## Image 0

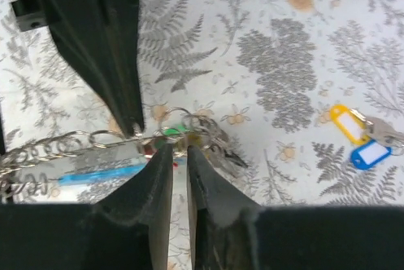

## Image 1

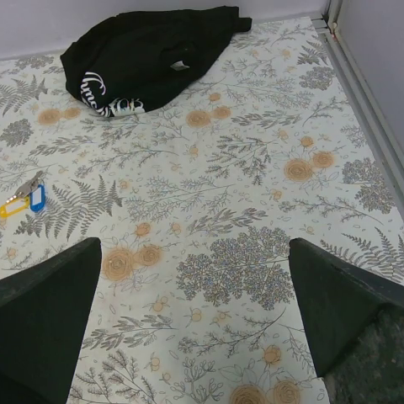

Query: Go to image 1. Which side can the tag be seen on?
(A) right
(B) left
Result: B
